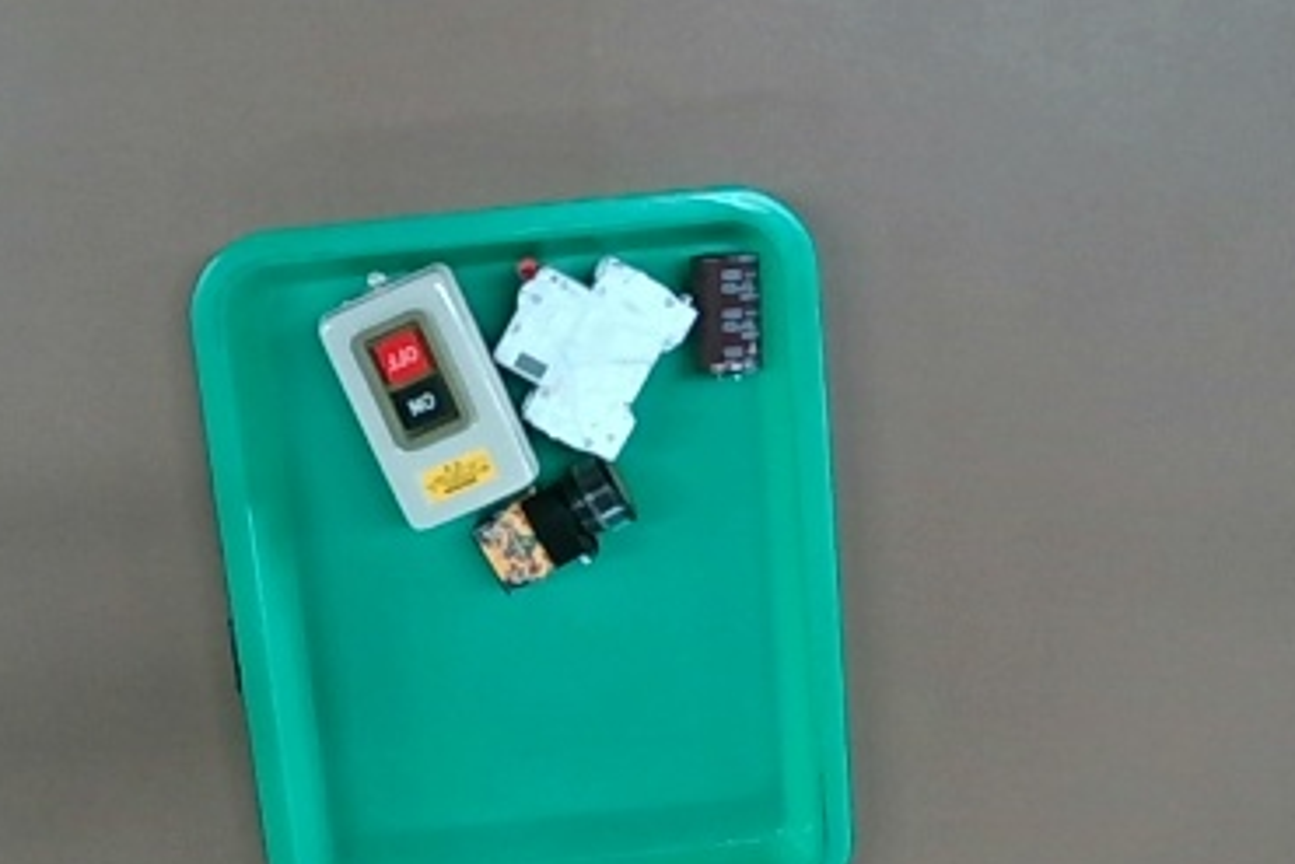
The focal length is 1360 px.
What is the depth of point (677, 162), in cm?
57.9
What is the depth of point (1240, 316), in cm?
59.6
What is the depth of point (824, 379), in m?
0.60
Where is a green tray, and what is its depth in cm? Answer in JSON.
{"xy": [600, 750], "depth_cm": 62.8}
